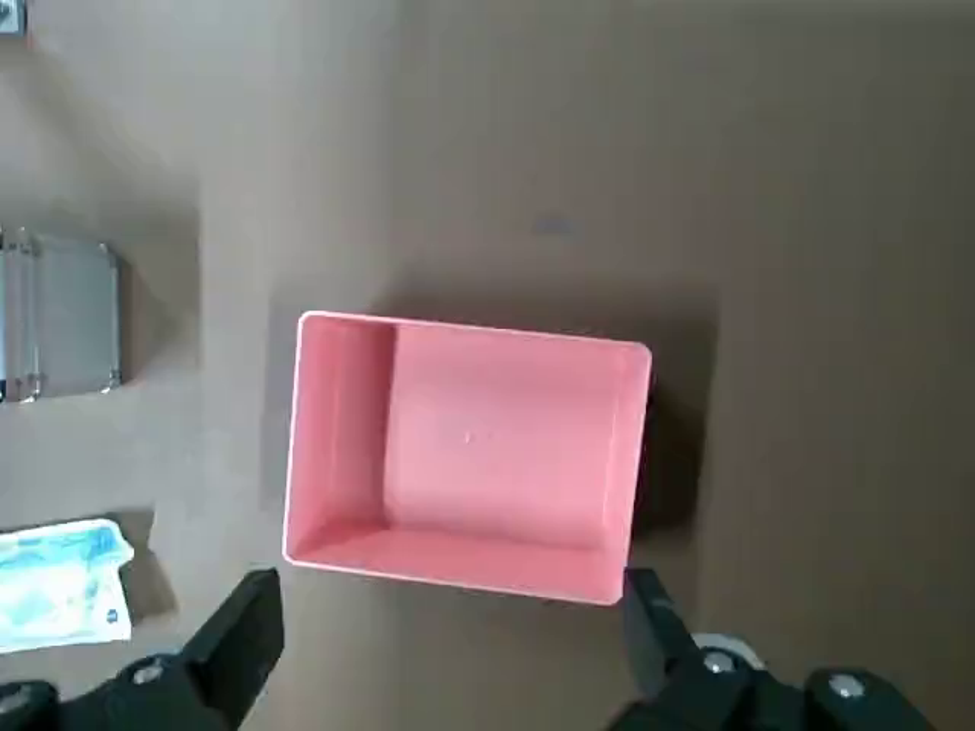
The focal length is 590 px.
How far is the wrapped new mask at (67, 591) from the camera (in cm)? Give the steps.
Actual size ≈ 14.2 cm
Opposite edges: (67, 521), (67, 644)
Size in pixels = 644 - 521 = 123 px
Distance = focal length × actual size / size in pixels = 590 × 14.2 / 123 = 68.1 cm
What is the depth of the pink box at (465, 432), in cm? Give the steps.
Actual size ≈ 25.8 cm
Opposite edges: (450, 585), (476, 328)
Size in pixels = √((476 - 450)² + (585 - 328)²) = 258 px
Distance = focal length × actual size / size in pixels = 590 × 25.8 / 258 = 59.0 cm
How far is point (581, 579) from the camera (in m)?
0.566
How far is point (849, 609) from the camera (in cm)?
61.8
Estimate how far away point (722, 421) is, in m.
0.614
